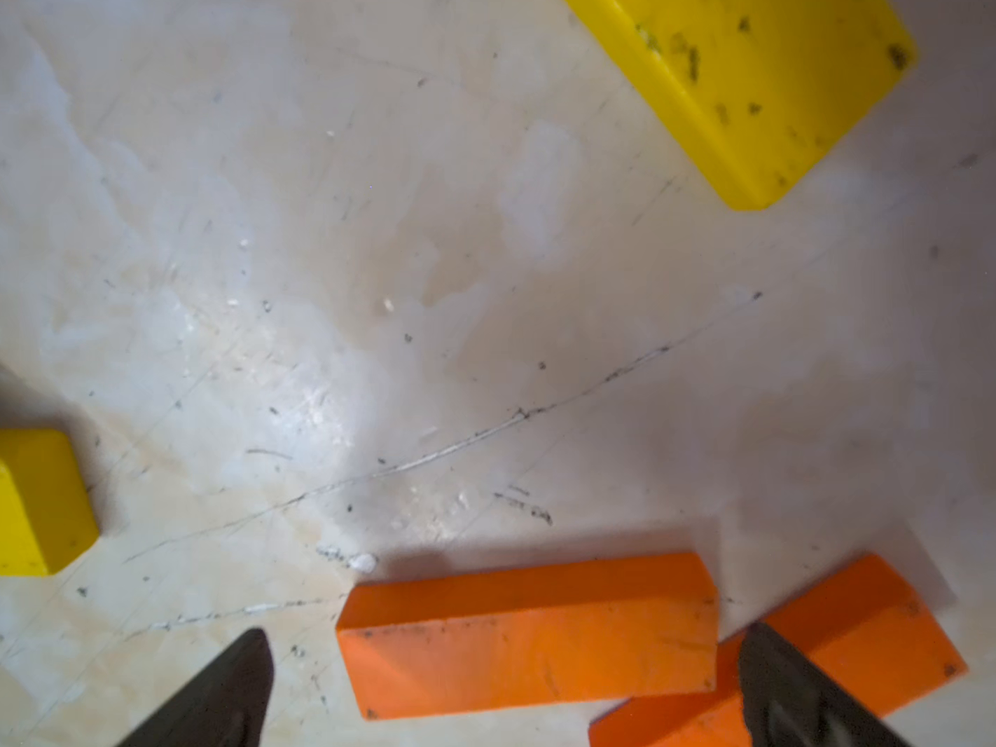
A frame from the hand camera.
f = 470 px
Lengthwise, the flat-lying orange bar at (599, 629) comes in at around ninety millimetres.
The flat-lying orange bar at (599, 629) sits one hundred eleven millimetres from the camera.
